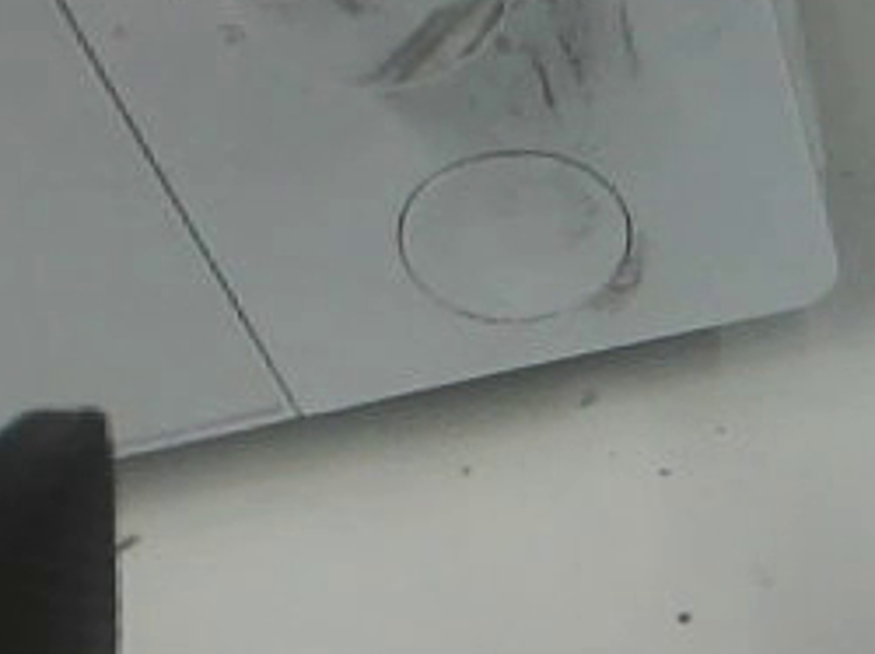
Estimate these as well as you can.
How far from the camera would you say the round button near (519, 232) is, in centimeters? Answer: Approx. 26.6 cm
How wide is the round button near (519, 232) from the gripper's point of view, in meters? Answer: Approx. 0.035 m
